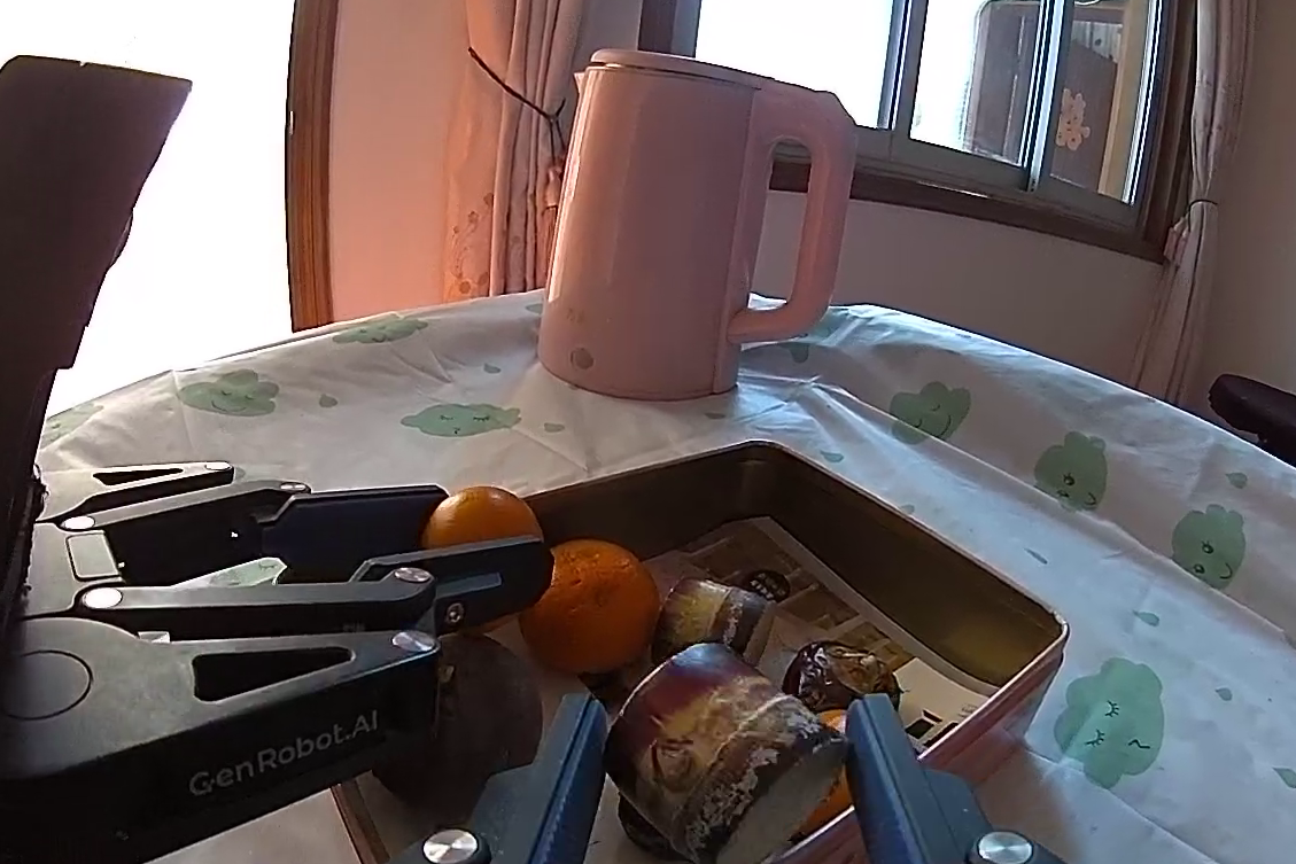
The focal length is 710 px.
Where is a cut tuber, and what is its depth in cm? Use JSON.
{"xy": [718, 756], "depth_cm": 10.3}
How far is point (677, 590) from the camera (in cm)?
21.7
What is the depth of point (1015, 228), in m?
1.50
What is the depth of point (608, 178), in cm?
37.9
